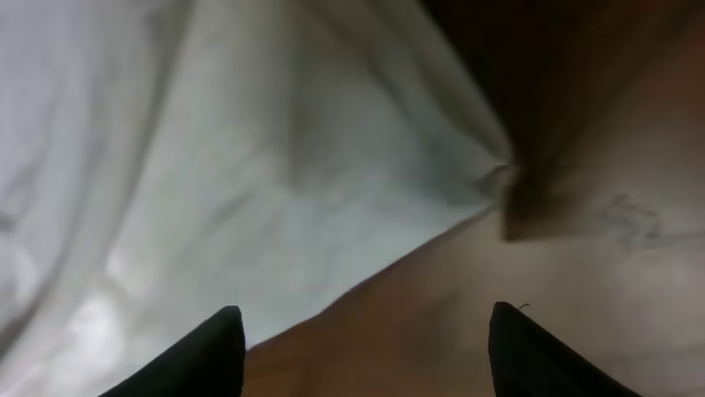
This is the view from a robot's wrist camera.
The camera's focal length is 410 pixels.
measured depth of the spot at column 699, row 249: 9.2 cm.
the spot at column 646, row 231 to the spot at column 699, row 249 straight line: 1.2 cm.
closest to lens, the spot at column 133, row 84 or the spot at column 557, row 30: The spot at column 557, row 30.
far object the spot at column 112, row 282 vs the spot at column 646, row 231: The spot at column 112, row 282.
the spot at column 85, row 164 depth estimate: 16.1 cm.
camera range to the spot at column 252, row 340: 17.3 cm.
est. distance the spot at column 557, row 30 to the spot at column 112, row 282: 20.5 cm.
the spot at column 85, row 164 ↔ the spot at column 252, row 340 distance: 9.7 cm.
